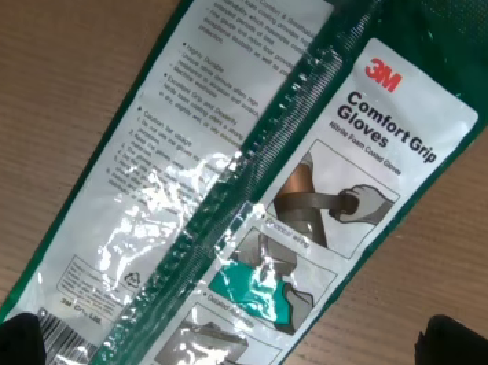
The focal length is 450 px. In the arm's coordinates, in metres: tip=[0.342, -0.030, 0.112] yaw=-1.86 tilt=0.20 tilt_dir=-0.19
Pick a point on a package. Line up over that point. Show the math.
Package: at (351, 45)
Where the gripper would land: (230, 190)
Gap right in the image ~ 0.050 m
Gap up in the image ~ 0.066 m
Image right, in the arm's axes = (cos(yaw), sin(yaw)) = (cos(-1.86), sin(-1.86)) = (-0.285, -0.958)
Image up, in the arm's axes = (-sin(yaw), cos(yaw)) = (0.958, -0.285)
Move = gap right * image right + gap up * image up = 0.050 * (-0.285, -0.958) + 0.066 * (0.958, -0.285) = (0.049, -0.067) m
Target = tip + move = (0.342, -0.030) + (0.049, -0.067) = (0.391, -0.097) m
Length of the move = sqrt(0.049**2 + (-0.067)**2) = 0.083 m
Lined up already (within 0.02 m)? 0.083 >= 0.02, so no
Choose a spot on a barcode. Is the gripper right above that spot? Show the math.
Barcode: at (69, 350)
Where the gripper would land: (230, 190)
Gap right in the image ~ -0.086 m
Gap up in the image ~ -0.094 m
Image right, in the arm's axes = (cos(yaw), sin(yaw)) = (cos(-1.86), sin(-1.86)) = (-0.285, -0.958)
Image up, in the arm's axes = (-sin(yaw), cos(yaw)) = (0.958, -0.285)
Move = gap right * image right + gap up * image up = -0.086 * (-0.285, -0.958) + (-0.094) * (0.958, -0.285) = (-0.066, 0.109) m
Target = tip + move = (0.342, -0.030) + (-0.066, 0.109) = (0.276, 0.079) m
Length of the move = sqrt((-0.066)**2 + 0.109**2) = 0.127 m
Lined up (within 0.02 m)? 0.127 >= 0.02, so no
